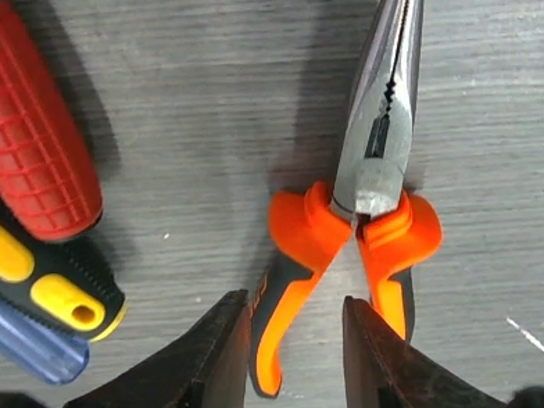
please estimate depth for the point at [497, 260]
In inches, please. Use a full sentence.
From the viewpoint of this photo, the point at [497, 260] is 7.0 inches away.

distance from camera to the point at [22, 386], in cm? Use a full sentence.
The camera sees the point at [22, 386] at a depth of 21.7 centimetres.

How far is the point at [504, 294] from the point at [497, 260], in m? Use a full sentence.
Measured in 3D, the distance from the point at [504, 294] to the point at [497, 260] is 0.019 metres.

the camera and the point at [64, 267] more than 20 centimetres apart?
no

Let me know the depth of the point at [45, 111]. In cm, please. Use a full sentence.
From the lens, the point at [45, 111] is about 12.4 centimetres away.

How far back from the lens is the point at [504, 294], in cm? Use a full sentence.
The camera sees the point at [504, 294] at a depth of 19.0 centimetres.

